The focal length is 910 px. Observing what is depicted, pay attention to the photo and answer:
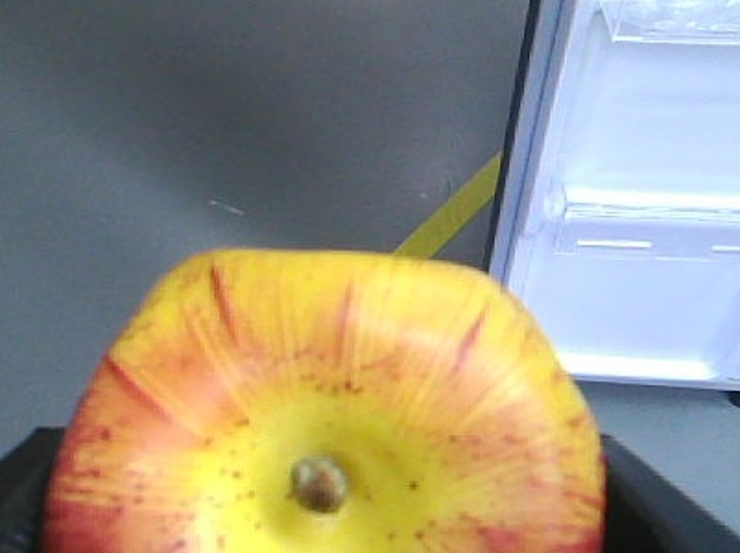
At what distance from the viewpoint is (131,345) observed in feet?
0.34

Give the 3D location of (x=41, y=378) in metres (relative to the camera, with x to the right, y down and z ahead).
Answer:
(-0.490, 0.153, 1.340)

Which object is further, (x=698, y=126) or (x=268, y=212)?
(x=268, y=212)

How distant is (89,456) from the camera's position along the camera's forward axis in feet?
0.32

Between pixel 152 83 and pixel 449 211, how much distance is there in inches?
25.63

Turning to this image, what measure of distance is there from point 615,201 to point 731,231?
0.393 feet

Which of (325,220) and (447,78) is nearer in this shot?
(325,220)

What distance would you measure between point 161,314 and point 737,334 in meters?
1.17

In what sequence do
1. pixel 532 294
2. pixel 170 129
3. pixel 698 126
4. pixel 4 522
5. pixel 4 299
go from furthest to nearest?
pixel 170 129 → pixel 4 299 → pixel 532 294 → pixel 698 126 → pixel 4 522

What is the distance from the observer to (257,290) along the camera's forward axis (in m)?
0.11

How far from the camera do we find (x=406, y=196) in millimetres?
1566

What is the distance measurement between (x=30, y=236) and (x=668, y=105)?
41.96 inches

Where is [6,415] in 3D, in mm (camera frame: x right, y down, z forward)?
(-527, 202, 1301)

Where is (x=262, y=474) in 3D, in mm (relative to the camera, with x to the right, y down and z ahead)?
(-12, 22, 99)

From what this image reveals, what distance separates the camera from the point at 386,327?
0.340 ft

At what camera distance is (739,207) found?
97.8 cm

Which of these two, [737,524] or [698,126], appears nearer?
[698,126]

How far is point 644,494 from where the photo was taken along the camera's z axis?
0.10m

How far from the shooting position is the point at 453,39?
183.3 cm

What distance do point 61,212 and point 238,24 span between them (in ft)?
1.92

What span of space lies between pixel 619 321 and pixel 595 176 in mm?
272

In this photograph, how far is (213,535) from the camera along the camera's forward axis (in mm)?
95

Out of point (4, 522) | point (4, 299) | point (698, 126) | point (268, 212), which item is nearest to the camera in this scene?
point (4, 522)
